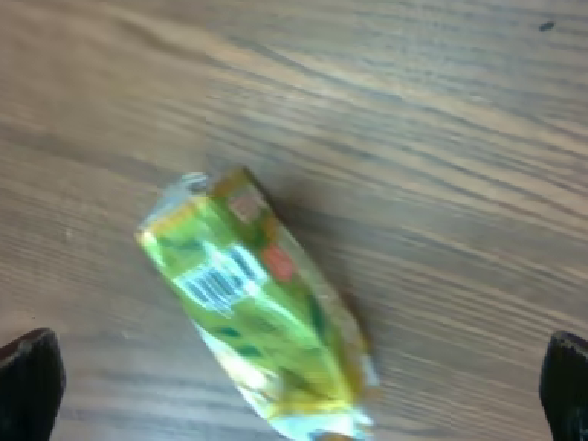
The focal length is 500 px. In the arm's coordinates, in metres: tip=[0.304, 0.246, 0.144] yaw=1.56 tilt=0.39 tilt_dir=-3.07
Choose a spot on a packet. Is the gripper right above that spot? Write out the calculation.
Packet: at (258, 304)
Where the gripper would land: (310, 232)
Gap right in the image ≈ -0.019 m
Gap up in the image ≈ -0.019 m
Image right, in the arm's axes = (cos(yaw), sin(yaw)) = (cos(1.56), sin(1.56)) = (0.011, 1.000)
Image up, in the arm's axes = (-sin(yaw), cos(yaw)) = (-1.000, 0.011)
Move = gap right × image right + gap up × image up = -0.019 × (0.011, 1.000) + (-0.019) × (-1.000, 0.011) = (0.019, -0.019) m
Goal = tip + move = (0.304, 0.246) + (0.019, -0.019) = (0.323, 0.227) m
Length of the move = √(0.019² + (-0.019)²) = 0.027 m
Lined up (within 0.02 m)? 0.027 ≥ 0.02, so no
